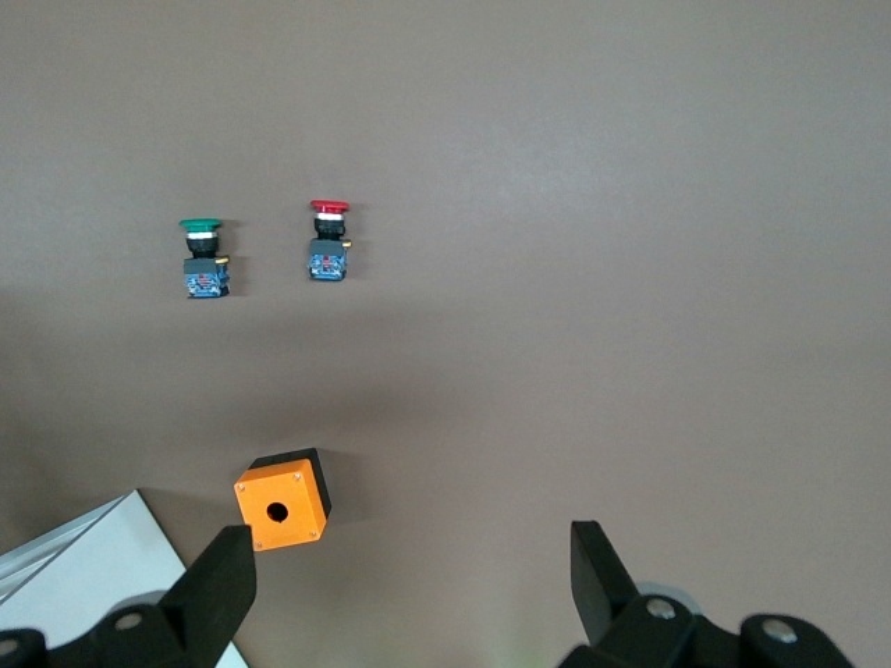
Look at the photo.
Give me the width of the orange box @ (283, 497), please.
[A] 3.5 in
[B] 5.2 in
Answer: [A] 3.5 in
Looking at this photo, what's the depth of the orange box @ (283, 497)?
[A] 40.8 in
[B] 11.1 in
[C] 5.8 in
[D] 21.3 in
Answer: [D] 21.3 in
